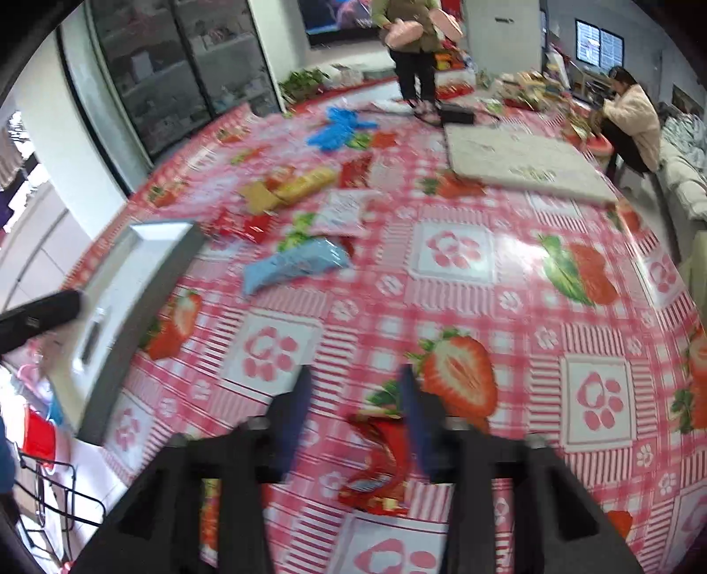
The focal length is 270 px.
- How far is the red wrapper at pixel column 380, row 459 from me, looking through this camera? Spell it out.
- fourteen centimetres
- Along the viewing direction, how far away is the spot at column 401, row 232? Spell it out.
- twenty-five centimetres
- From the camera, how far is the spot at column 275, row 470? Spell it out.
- six centimetres
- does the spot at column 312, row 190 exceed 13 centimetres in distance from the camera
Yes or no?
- yes
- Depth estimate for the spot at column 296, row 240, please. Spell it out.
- twenty-six centimetres
